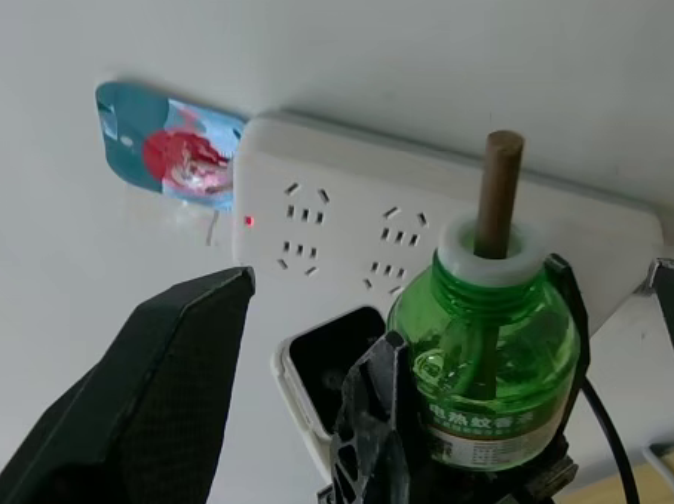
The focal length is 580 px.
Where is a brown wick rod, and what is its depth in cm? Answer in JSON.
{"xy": [506, 144], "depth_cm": 8.3}
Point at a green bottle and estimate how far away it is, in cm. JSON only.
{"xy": [489, 332], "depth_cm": 10.4}
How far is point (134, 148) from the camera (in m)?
0.267
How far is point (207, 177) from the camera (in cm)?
27.2
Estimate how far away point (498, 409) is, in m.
0.108
